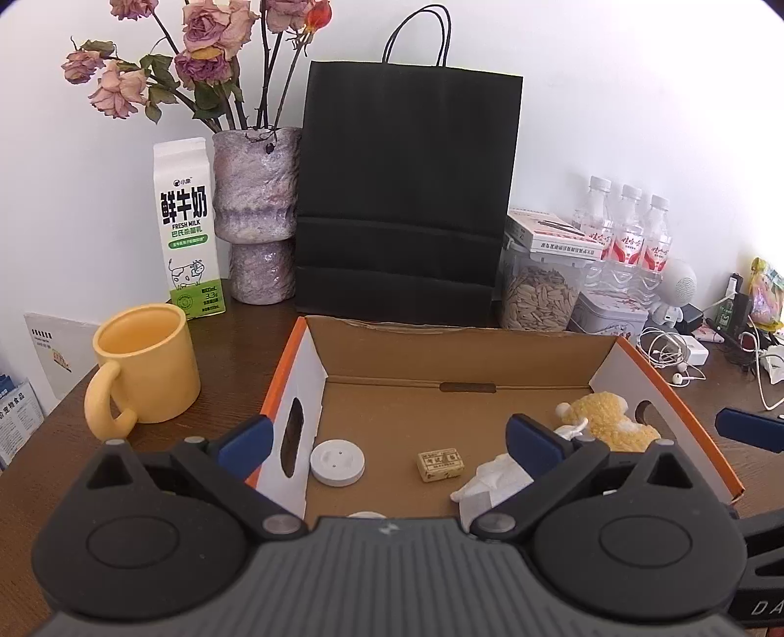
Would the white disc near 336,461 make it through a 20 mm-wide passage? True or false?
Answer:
False.
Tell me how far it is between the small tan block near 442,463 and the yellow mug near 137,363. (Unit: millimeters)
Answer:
Roughly 252 mm in a straight line.
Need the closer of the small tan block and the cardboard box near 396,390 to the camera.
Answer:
The small tan block is closer.
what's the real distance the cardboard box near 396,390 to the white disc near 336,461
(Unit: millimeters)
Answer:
It's about 110 mm.
